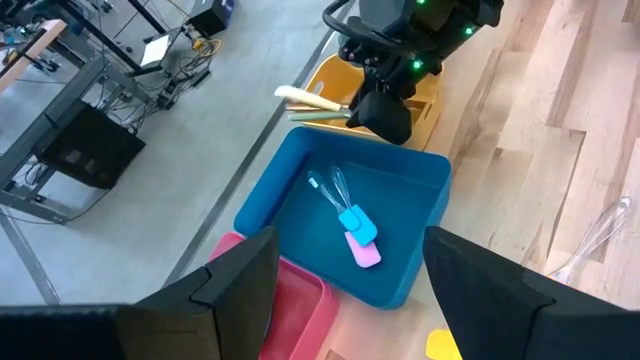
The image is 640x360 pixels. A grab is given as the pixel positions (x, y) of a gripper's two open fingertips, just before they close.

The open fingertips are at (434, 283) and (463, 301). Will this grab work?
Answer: No

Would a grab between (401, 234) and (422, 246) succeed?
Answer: No

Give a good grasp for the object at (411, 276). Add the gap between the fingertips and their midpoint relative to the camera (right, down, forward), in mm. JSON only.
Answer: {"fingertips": [[395, 279], [418, 294]], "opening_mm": 28, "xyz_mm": [89, 111, 343]}

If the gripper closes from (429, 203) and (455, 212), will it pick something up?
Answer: Yes

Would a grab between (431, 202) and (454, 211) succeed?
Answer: Yes

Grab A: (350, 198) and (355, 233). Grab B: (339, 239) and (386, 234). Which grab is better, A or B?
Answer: B

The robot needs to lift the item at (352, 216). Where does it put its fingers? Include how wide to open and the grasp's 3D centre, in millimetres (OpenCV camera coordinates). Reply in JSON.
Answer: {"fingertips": [[343, 247], [384, 225]], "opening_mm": 62, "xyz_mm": [54, 72, 433]}

